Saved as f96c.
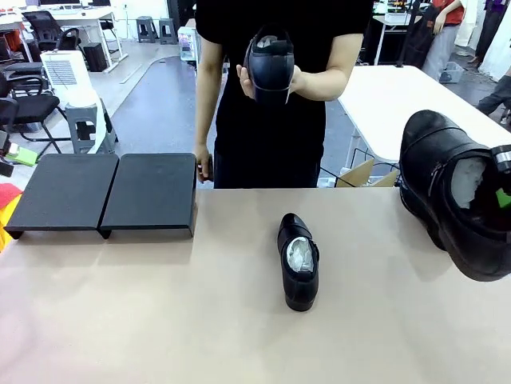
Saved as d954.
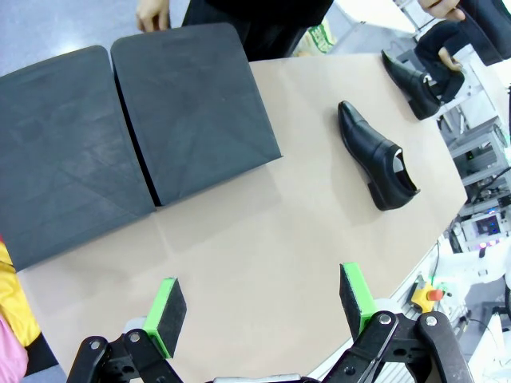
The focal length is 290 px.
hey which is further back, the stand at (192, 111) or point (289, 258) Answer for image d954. point (289, 258)
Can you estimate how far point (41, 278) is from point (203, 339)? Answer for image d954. 0.261 m
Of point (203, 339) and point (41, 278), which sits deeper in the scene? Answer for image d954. point (203, 339)
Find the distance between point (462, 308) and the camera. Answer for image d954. 0.889 m
